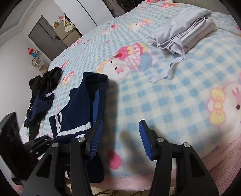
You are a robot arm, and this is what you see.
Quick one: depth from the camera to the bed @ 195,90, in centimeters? Approximately 11.4 centimeters.
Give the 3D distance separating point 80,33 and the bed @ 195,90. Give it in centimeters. Approximately 234.0 centimeters.
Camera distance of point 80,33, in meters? Approximately 1.597 meters.
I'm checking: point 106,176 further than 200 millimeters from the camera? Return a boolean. False
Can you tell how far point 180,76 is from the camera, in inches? Approximately 5.7 inches.
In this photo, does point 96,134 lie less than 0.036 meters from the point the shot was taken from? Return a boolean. False
